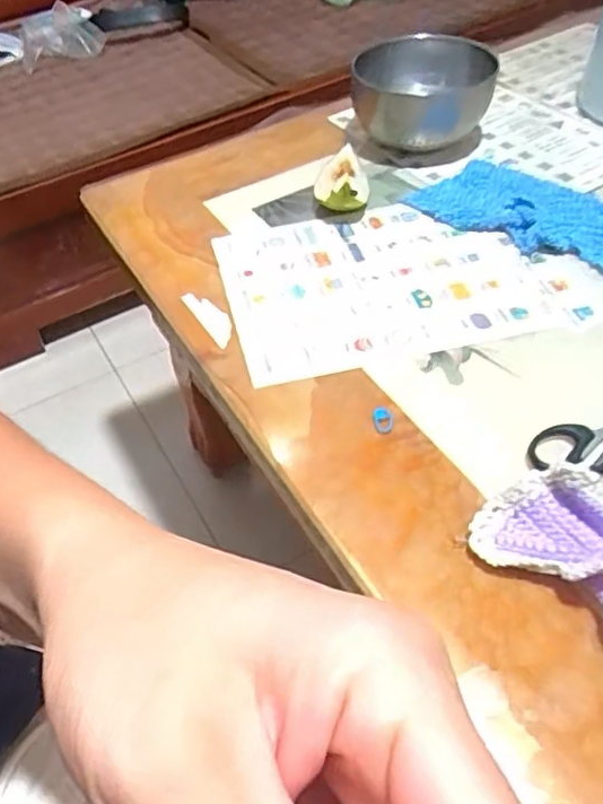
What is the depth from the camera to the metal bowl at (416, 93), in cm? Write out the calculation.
Edge pixels: (350, 93), (494, 93)
Actual size across the view ≈ 16.1 cm
Size in pixels = 494 − 350 = 144 px
Focal length ≈ 660 px
Distance = focal length × actual size / size in pixels = 660 × 16.1 / 144 = 73.8 cm
